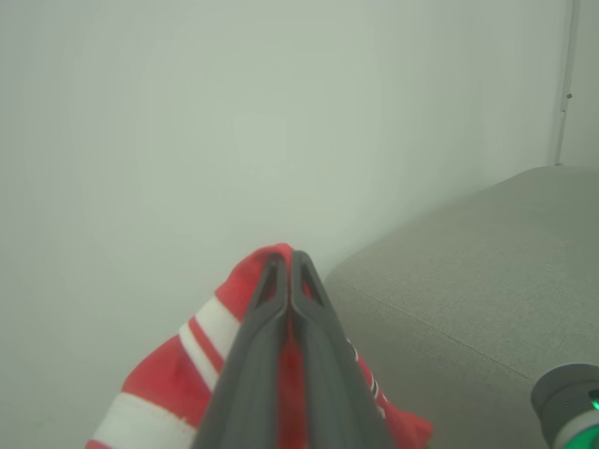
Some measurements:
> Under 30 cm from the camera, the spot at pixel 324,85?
No
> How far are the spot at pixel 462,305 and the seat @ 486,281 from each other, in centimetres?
7.4 cm
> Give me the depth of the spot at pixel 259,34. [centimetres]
60.7 cm
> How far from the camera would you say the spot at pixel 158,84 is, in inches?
20.9 in
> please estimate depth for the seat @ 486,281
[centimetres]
51.1 cm
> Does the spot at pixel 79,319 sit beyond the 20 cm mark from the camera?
Yes
